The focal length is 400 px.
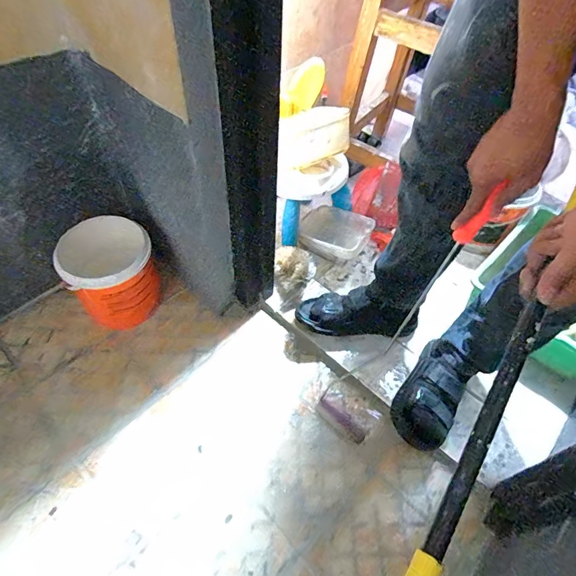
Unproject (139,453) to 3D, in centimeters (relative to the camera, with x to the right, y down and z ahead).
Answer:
(-29.2, 32.6, 78.0)

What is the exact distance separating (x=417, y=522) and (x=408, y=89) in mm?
1604

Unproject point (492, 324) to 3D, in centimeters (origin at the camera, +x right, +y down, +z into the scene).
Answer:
(39.2, 7.0, 76.0)

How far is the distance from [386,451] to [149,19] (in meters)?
0.86

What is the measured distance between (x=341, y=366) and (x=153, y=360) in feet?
1.42

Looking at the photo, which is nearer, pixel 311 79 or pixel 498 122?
pixel 498 122

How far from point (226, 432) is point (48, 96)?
0.76m

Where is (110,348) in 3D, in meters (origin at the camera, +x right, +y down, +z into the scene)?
(-0.414, 0.141, 0.926)

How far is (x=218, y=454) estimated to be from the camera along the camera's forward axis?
0.80 metres

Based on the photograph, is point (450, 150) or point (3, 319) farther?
point (3, 319)

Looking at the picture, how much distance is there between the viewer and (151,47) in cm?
59.9

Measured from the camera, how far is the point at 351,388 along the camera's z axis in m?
0.89

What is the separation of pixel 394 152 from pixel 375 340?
39.91 inches

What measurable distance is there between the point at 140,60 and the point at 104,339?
2.016ft

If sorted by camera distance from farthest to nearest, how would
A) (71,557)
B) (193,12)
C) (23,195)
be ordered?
1. (23,195)
2. (71,557)
3. (193,12)

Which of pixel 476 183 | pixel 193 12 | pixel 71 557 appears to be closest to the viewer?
pixel 193 12

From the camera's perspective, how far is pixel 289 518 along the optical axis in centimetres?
73.0

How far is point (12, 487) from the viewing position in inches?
28.83

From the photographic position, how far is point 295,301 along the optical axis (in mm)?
994

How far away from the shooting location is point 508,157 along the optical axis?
0.51m

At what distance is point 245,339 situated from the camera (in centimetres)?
95.3

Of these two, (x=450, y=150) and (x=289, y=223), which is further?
(x=289, y=223)

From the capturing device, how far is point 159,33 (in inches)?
23.31
